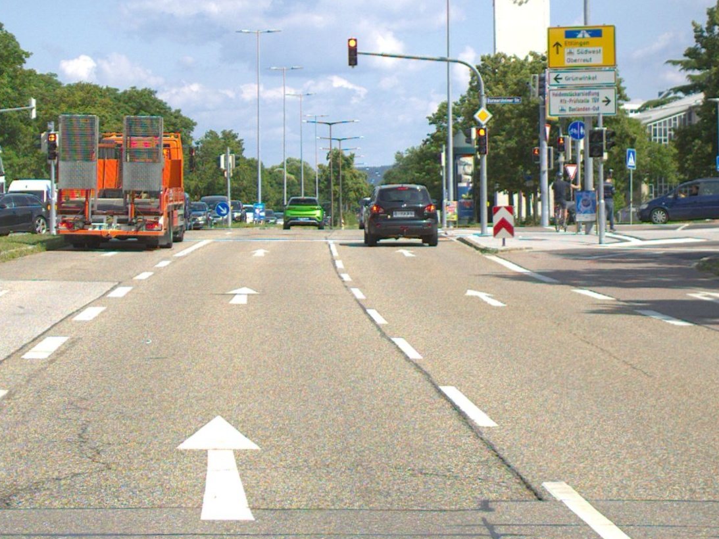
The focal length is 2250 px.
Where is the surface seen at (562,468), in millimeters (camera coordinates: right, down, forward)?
(1132, 1104, 12678)

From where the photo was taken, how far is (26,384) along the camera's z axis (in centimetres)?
1763

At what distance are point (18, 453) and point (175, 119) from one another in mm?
39840

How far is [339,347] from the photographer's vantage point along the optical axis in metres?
22.3

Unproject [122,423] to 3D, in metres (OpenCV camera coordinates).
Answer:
(-1.57, 1.02, 14.93)

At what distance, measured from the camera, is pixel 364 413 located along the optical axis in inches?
623

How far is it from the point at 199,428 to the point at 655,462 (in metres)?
3.13

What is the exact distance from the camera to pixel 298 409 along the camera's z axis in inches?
629

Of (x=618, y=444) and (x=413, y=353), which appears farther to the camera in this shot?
(x=413, y=353)

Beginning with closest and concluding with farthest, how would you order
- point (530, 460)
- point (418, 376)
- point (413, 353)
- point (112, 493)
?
point (112, 493) < point (530, 460) < point (418, 376) < point (413, 353)

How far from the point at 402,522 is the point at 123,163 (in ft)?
168

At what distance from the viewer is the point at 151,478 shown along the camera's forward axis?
474 inches

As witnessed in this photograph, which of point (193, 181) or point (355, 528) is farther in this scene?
point (193, 181)

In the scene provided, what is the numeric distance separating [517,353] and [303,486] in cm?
1001

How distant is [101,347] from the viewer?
21.8 metres

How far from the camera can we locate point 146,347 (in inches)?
861

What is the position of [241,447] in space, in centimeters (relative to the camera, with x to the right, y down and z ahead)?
(-72, 107, 1361)

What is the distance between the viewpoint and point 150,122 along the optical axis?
52660mm

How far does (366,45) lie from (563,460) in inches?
2158

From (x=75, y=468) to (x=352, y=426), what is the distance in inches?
117

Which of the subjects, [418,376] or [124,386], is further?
[418,376]

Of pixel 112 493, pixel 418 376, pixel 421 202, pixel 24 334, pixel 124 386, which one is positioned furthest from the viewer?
pixel 421 202

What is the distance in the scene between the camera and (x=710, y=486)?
39.7 ft
